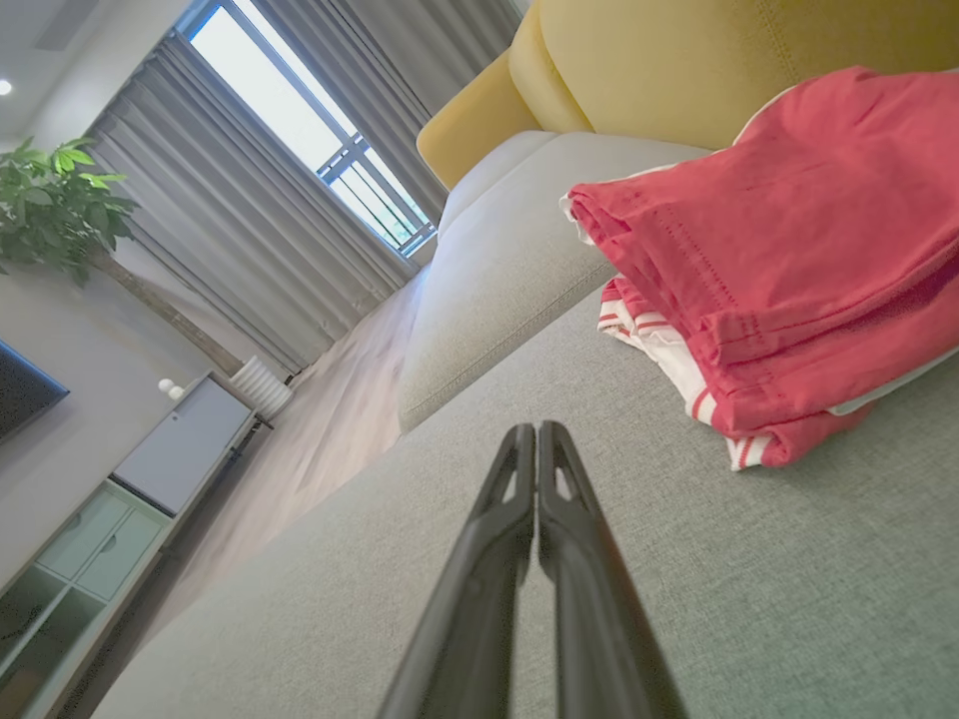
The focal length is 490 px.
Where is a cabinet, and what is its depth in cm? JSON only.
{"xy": [180, 439], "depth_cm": 241.8}
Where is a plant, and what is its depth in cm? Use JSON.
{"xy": [51, 205], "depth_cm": 246.5}
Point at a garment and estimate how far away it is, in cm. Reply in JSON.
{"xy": [850, 251], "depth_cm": 17.7}
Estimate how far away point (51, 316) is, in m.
2.55
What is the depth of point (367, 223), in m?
3.60
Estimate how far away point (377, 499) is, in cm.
37.5
